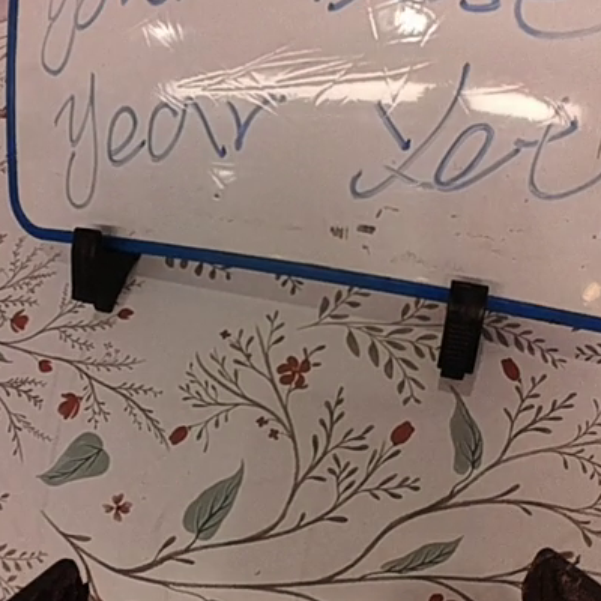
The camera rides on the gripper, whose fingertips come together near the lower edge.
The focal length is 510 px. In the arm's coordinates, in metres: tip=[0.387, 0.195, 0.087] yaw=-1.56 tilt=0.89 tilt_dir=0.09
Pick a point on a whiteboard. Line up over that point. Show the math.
Whiteboard: at (397, 131)
Going straight down, the gripper lands at: (328, 575)
Gap right in the picture ≈ 0.032 m
Gap up in the picture ≈ 0.135 m
Picture right, in the arm's axes = (cos(yaw), sin(yaw)) = (cos(-1.56), sin(-1.56)) = (0.011, -1.000)
Picture up, in the arm's axes = (-sin(yaw), cos(yaw)) = (1.000, 0.011)
Move = gap right × picture right + gap up × picture up = 0.032 × (0.011, -1.000) + 0.135 × (1.000, 0.011) = (0.135, -0.031) m
Target = tip + move = (0.387, 0.195) + (0.135, -0.031) = (0.522, 0.164) m
Distance to move = √(0.135² + (-0.031)²) = 0.139 m
Lined up to begin with (within 0.02 m)? 0.139 ≥ 0.02, so no
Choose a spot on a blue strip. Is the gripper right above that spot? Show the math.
Blue strip: at (320, 274)
Going straight down, the gripper lands at: (328, 575)
Gap right in the picture ≈ 0.002 m
Gap up in the picture ≈ 0.105 m
Picture right, in the arm's axes = (cos(yaw), sin(yaw)) = (cos(-1.56), sin(-1.56)) = (0.011, -1.000)
Picture up, in the arm's axes = (-sin(yaw), cos(yaw)) = (1.000, 0.011)
Move = gap right × picture right + gap up × picture up = 0.002 × (0.011, -1.000) + 0.105 × (1.000, 0.011) = (0.105, -0.001) m
Target = tip + move = (0.387, 0.195) + (0.105, -0.001) = (0.492, 0.194) m
Distance to move = √(0.105² + (-0.001)²) = 0.105 m
Lined up (within 0.02 m)? 0.105 ≥ 0.02, so no
